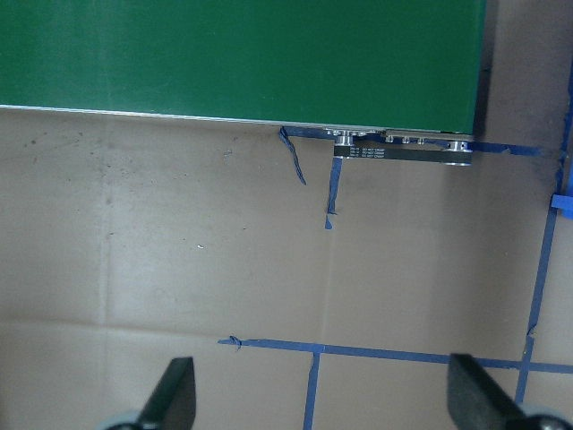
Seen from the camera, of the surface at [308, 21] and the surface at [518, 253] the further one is the surface at [518, 253].
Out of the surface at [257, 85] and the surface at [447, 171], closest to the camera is the surface at [257, 85].
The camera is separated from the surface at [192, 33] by 36.6 cm.
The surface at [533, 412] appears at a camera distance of 47.9 cm.
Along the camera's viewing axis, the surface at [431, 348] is 47.2 cm out.
